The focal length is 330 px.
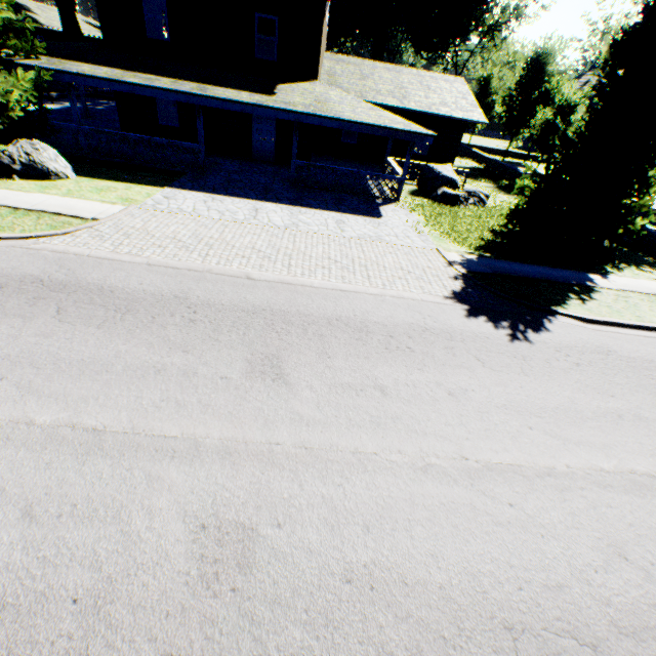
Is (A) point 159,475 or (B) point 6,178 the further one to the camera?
(B) point 6,178

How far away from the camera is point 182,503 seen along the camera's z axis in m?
3.71

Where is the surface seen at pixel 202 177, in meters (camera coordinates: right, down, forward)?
(-5.40, -6.45, 14.09)

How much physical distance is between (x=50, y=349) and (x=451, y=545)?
6.38 metres

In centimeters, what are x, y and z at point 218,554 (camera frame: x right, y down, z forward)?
(-112, 233, 338)

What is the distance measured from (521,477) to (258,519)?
142 inches

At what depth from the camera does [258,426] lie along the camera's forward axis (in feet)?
15.3

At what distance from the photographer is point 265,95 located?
13578 millimetres

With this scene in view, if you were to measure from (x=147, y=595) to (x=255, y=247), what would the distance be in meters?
7.72

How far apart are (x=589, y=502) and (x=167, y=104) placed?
2873 cm

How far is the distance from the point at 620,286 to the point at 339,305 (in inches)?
393

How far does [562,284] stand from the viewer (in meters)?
10.2

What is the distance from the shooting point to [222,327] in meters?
6.27

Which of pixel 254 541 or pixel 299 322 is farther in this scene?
pixel 299 322

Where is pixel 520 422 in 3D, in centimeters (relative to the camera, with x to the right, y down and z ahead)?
(318, 157, 543)

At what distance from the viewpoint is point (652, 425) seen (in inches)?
230

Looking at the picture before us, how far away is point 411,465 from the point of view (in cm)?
450

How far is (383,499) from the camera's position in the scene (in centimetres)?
407

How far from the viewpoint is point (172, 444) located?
13.9ft

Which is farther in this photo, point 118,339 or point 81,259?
point 81,259

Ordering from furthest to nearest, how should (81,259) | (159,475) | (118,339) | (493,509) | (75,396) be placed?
(81,259), (118,339), (75,396), (493,509), (159,475)

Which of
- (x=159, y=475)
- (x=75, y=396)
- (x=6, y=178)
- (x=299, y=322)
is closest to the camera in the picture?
(x=159, y=475)

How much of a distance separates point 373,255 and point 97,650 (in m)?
9.31
